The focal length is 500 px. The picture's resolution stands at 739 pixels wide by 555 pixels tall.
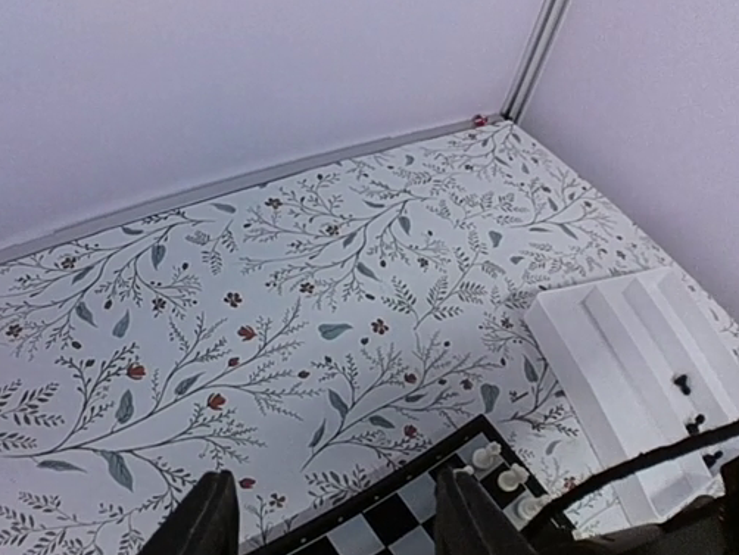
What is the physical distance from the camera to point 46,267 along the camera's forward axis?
42.6 cm

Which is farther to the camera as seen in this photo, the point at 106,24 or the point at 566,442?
the point at 566,442

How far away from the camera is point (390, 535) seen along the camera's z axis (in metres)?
0.34

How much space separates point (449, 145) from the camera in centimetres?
73.3

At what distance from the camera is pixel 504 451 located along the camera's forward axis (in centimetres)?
40.5

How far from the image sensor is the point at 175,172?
530 millimetres

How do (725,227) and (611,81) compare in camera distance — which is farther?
(611,81)

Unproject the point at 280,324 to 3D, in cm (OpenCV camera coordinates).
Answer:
(-8.2, 4.4, 45.8)

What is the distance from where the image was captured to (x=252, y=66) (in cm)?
49.0

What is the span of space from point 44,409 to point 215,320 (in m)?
0.17

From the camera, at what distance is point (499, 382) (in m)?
0.47

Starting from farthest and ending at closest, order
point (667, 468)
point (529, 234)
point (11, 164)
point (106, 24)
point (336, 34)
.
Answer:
point (529, 234)
point (336, 34)
point (667, 468)
point (11, 164)
point (106, 24)

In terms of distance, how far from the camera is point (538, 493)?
1.261 ft

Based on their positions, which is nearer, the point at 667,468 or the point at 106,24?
the point at 106,24

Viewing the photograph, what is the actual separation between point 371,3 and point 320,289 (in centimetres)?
33.5

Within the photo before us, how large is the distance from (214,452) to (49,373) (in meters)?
0.16

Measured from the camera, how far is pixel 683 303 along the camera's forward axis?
0.59 meters

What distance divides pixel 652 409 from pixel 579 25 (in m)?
0.61

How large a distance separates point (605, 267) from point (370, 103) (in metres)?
0.39

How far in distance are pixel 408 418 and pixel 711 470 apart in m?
0.35

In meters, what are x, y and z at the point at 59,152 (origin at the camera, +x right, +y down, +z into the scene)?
(-0.299, -0.118, 0.410)

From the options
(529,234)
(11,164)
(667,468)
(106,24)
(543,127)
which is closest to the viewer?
(106,24)

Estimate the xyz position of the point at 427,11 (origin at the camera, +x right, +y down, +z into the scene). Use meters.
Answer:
(0.080, -0.343, 0.586)
